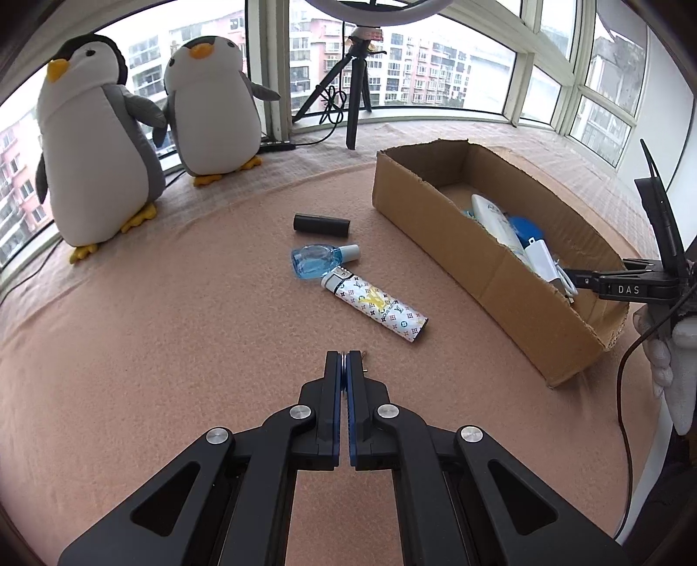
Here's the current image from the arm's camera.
Depth-wise, point (369, 346) or point (427, 415): which comes first? Answer in a sentence.
Point (427, 415) sits closer.
What distance is point (299, 66) from the camera at? Tell me briefly.
Somewhere near 353 mm.
Could you estimate how far point (323, 341) is from the camera? Tell me briefly.
Depth: 177 mm.
Distance of point (256, 331) from the lens? Answer in a sentence.
Point (256, 331) sits about 180 mm away.
is the camera less than 100 mm away from point (382, 427)
yes
depth of point (248, 273)
Answer in a sentence.
I'd say 212 mm.
